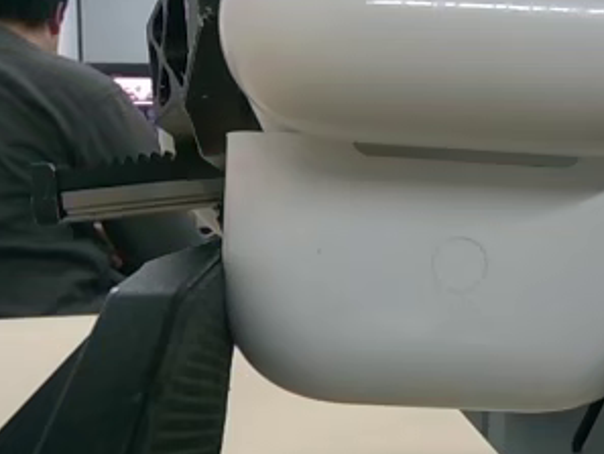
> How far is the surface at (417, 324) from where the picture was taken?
0.087 m
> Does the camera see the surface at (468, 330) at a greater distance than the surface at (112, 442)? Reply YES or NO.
YES
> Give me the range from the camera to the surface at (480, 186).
0.084 m
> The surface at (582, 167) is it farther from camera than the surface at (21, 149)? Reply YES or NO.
NO
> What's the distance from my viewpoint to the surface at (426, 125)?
0.078 m
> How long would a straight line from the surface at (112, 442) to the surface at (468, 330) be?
0.041 m
